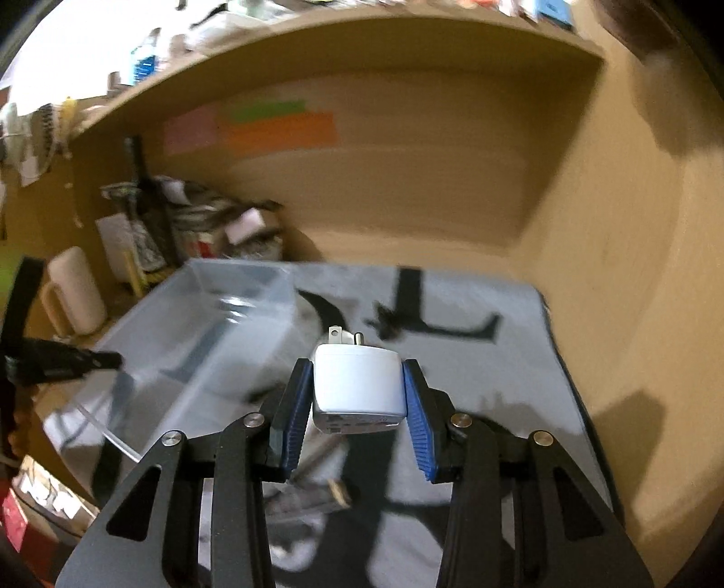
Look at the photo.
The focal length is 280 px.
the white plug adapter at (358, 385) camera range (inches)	4.0
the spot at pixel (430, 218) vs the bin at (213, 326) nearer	bin at (213, 326)
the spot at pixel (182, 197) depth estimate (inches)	14.7
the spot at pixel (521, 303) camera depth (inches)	13.0
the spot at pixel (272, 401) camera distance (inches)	3.5
